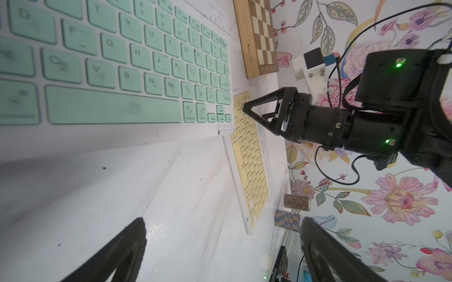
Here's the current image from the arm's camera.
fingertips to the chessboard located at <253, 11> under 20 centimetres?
no

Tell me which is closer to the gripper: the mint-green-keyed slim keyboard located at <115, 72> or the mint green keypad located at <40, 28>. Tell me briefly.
Closer one's the mint-green-keyed slim keyboard.

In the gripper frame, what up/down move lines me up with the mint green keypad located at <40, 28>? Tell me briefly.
Go 9.8 centimetres up.

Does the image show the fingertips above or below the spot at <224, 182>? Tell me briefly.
The fingertips appear below the spot at <224, 182> in the image.

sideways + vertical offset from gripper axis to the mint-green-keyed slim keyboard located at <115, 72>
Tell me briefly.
Move the gripper 7.0 centimetres left and 7.8 centimetres up.

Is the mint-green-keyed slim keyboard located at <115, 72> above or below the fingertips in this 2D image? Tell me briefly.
In the 2D image, the mint-green-keyed slim keyboard located at <115, 72> is above the fingertips.

